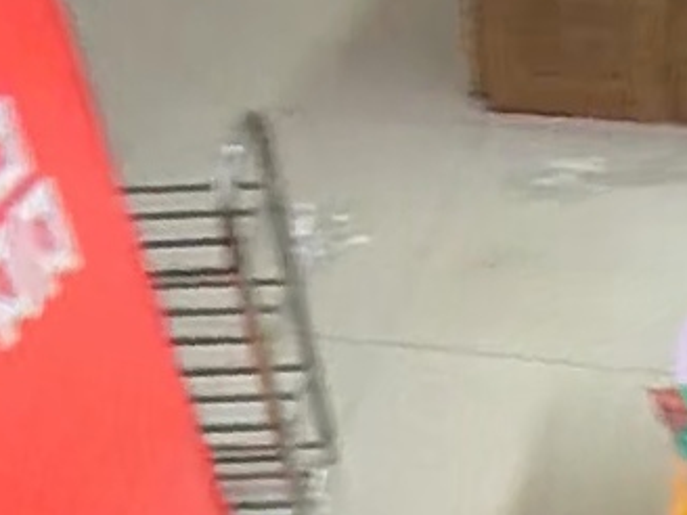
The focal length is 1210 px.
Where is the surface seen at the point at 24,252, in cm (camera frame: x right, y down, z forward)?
(-30.4, -0.1, 125.6)

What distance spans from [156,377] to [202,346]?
0.074m

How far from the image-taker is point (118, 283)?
1.523 metres

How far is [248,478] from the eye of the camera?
1.920 metres

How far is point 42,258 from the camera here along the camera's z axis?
4.141 feet

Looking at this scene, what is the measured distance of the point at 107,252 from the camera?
1471 millimetres

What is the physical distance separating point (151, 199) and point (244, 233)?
0.130 metres

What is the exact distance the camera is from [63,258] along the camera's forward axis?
4.157ft

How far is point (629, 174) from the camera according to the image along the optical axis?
254.7 centimetres

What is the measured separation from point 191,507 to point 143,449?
0.134 metres

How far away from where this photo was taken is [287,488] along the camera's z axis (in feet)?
6.287

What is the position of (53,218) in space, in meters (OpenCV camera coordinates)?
(-0.274, -0.033, 1.251)

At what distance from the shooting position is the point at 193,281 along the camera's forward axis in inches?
65.92

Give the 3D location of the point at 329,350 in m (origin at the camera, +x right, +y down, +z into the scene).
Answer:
(-0.021, 0.174, 2.269)

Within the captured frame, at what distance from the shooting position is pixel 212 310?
1708 millimetres
